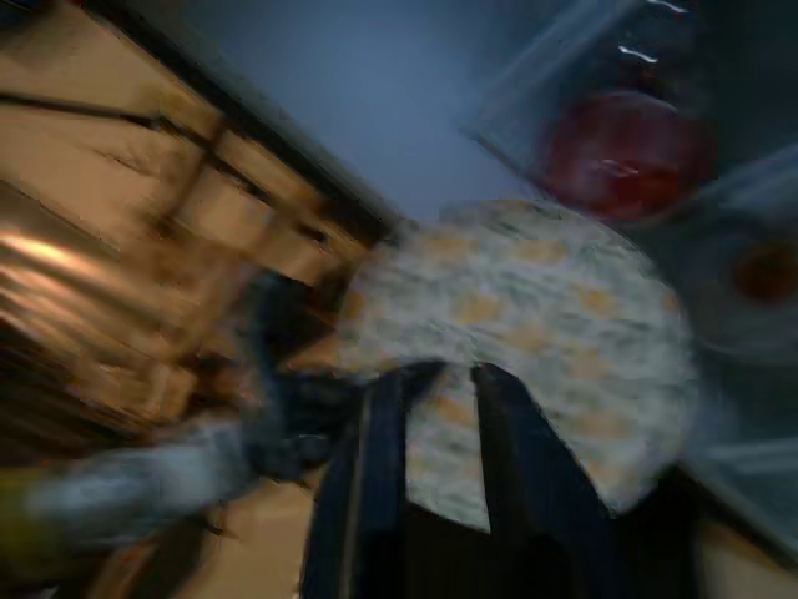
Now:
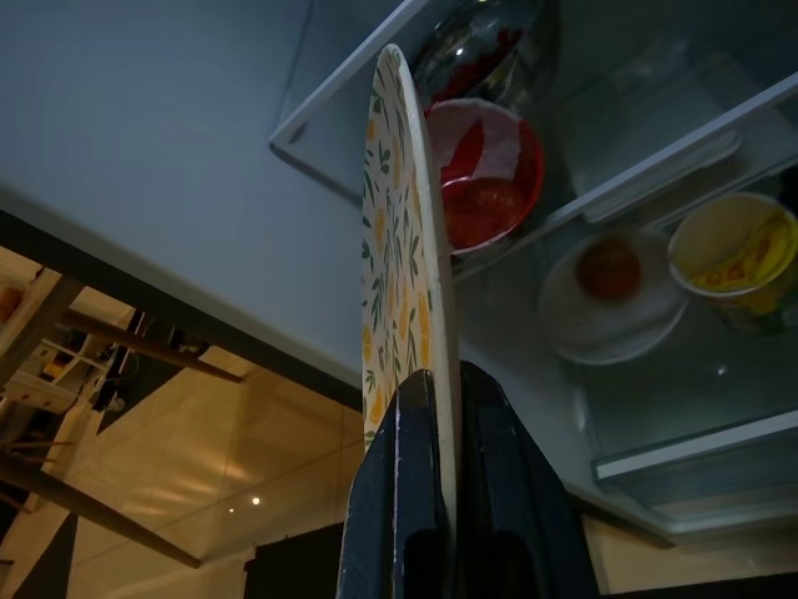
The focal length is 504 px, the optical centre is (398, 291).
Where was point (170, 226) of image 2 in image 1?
[380, 168]
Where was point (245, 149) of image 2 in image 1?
[436, 119]
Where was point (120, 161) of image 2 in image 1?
[353, 120]
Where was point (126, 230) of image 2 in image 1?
[353, 167]
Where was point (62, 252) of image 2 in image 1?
[313, 178]
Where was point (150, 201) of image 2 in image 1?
[369, 149]
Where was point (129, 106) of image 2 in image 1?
[361, 82]
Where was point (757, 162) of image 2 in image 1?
out of view
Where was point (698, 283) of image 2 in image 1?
out of view
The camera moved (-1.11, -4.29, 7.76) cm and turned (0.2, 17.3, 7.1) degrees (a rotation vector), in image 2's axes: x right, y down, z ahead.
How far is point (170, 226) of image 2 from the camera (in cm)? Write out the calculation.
In image 1: (380, 168)
Lens distortion: small
Corrected for the turn = (380, 168) rotated by (-0.2, -17.3, -7.1) degrees = (205, 175)
Parallax in y = 175 − 226 = -51 px
Pixels from centre = 175 − 291 = -116 px
Depth = (focal length × move down − pixels from centre × move ahead) ÷ parallax = (504 × (-4.29) − (-116) × 7.76) ÷ (-51) = (-2162.16 − (-900.16)) ÷ (-51) = -1262 ÷ (-51) = 24.7 cm
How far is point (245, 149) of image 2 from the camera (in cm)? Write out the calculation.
In image 1: (436, 119)
Lens distortion: small
Corrected for the turn = (436, 119) rotated by (-0.2, -17.3, -7.1) degrees = (260, 122)
Parallax in y = 122 − 149 = -27 px
Pixels from centre = 122 − 291 = -169 px
Depth = (focal length × move down − pixels from centre × move ahead) ÷ parallax = (504 × (-4.29) − (-169) × 7.76) ÷ (-27) = (-2162.16 − (-1311.44)) ÷ (-27) = -850.72 ÷ (-27) = 31.5 cm
